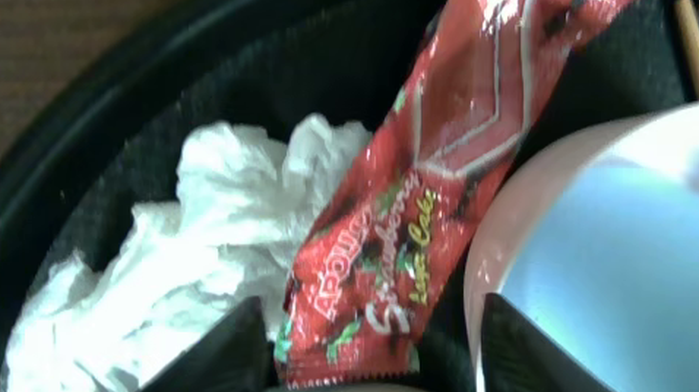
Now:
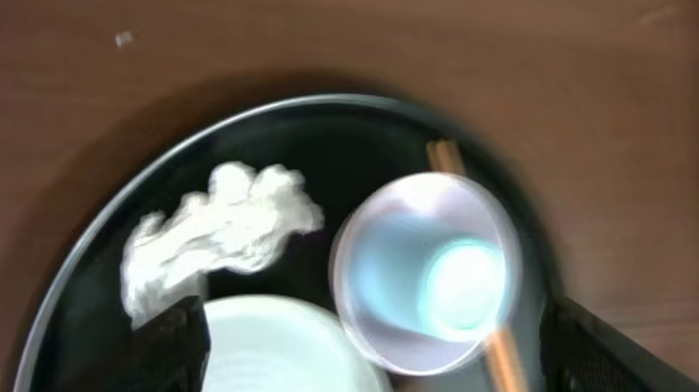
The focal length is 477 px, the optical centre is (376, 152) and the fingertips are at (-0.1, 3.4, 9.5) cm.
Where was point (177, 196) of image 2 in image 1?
[124, 213]
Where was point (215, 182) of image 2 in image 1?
[187, 175]
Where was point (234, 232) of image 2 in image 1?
[245, 270]
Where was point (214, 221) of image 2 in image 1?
[199, 257]
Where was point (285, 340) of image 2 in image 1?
out of view
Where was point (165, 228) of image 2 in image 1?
[102, 287]
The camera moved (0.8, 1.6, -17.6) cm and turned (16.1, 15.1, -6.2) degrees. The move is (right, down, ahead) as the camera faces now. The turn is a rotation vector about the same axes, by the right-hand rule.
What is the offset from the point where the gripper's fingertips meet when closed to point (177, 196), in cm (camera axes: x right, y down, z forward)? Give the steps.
Same point in image 1: (124, 213)
Lens distortion: small
Corrected for the turn = (124, 213) rotated by (-16.1, -15.1, 6.2) degrees = (-117, 344)
Parallax in x = -117 - 177 = -294 px
Pixels from centre = -117 - 376 = -493 px
Depth = (focal length * move right - pixels from centre * move ahead) / parallax = (477 * 0.8 - (-493) * (-17.6)) / (-294) = (381.6 - 8676.8) / (-294) = -8295.2 / (-294) = 28.2 cm
Right of the camera = (x - centre x) * depth / focal length = (177 - 376) * 28.2 / 477 = -11.8 cm
Down from the camera = (y - centre y) * depth / focal length = (196 - 152) * 28.2 / 477 = 2.6 cm
Offset = (right, down, depth) - fingertips = (-11.8, 2.6, 28.2) - (-0.1, 3.4, 9.5) = (-11.7, -0.8, 18.7) cm
Between the fingers? no
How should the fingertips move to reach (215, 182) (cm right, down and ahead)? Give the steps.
Same point in image 1: (187, 175)
Lens distortion: small
Corrected for the turn = (187, 175) rotated by (-16.1, -15.1, 6.2) degrees = (-6, 298)
Parallax in x = -6 - 215 = -221 px
Pixels from centre = -6 - 376 = -382 px
Depth = (focal length * move right - pixels from centre * move ahead) / parallax = (477 * 0.8 - (-382) * (-17.6)) / (-221) = (381.6 - 6723.2) / (-221) = -6341.6 / (-221) = 28.7 cm
Right of the camera = (x - centre x) * depth / focal length = (215 - 376) * 28.7 / 477 = -9.7 cm
Down from the camera = (y - centre y) * depth / focal length = (182 - 152) * 28.7 / 477 = 1.8 cm
Offset = (right, down, depth) - fingertips = (-9.7, 1.8, 28.7) - (-0.1, 3.4, 9.5) = (-9.6, -1.6, 19.2) cm
Between the fingers? no
